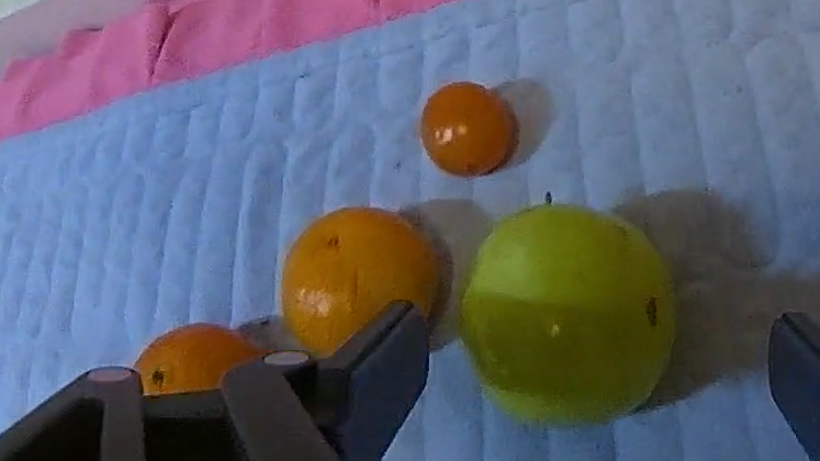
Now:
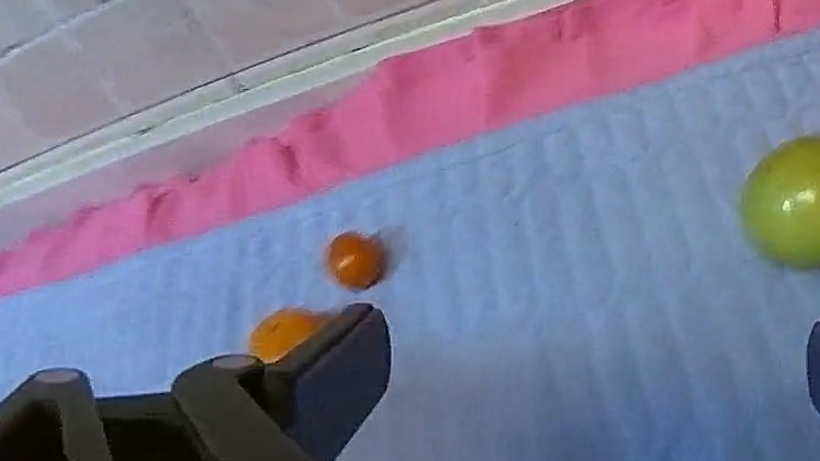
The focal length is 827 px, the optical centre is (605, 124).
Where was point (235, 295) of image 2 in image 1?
[272, 169]
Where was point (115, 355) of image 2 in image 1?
[98, 244]
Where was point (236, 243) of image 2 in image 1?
[279, 86]
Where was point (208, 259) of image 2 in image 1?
[235, 109]
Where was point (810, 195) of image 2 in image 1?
out of view
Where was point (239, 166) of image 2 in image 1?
out of view
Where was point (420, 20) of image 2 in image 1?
out of view
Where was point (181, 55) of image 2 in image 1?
out of view
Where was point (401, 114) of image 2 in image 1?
out of view
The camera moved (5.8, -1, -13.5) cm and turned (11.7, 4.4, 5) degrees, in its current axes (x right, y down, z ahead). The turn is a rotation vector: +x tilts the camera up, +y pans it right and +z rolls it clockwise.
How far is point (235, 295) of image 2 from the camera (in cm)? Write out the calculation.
In image 1: (272, 169)
Lens distortion: too large to triangulate
Depth ~ 36.2 cm
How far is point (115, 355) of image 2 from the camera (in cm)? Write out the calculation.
In image 1: (98, 244)
Lens distortion: too large to triangulate
Depth ~ 35.5 cm
